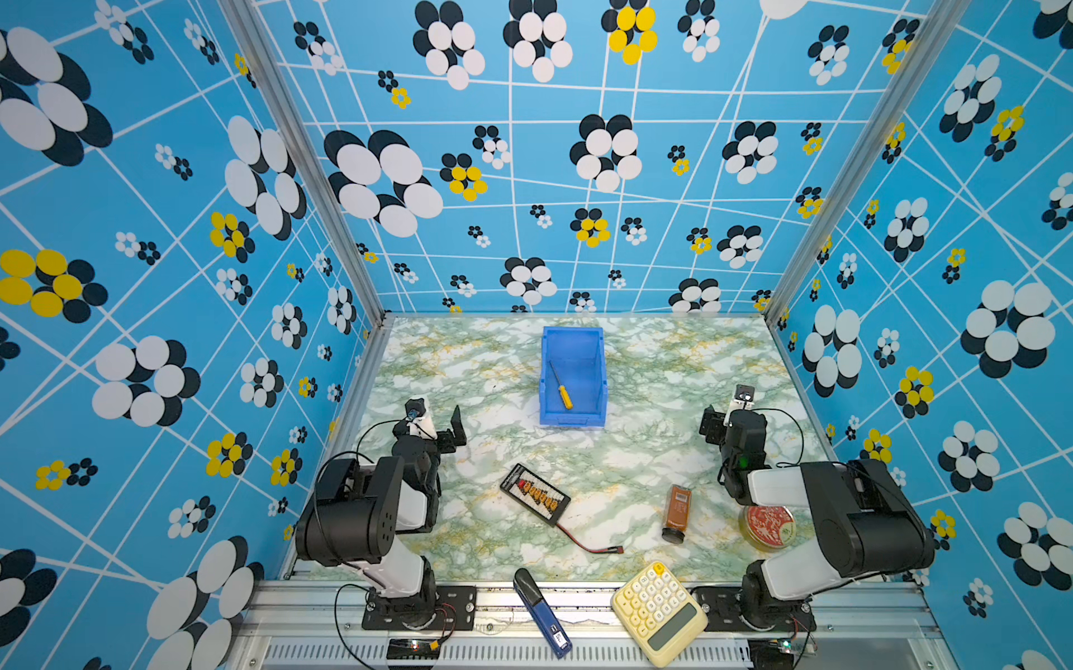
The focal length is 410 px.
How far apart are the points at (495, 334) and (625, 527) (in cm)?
61.4
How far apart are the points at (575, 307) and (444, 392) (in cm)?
46.5
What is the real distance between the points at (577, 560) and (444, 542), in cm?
27.0
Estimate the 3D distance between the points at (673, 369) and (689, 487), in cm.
32.4
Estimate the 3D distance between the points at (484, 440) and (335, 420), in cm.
40.5
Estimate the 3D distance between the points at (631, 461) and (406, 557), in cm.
51.7
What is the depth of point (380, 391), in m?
1.06
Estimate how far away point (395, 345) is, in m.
1.17
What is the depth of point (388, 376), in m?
1.09
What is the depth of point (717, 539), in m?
0.83
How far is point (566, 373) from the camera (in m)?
1.10
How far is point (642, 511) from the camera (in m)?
0.87
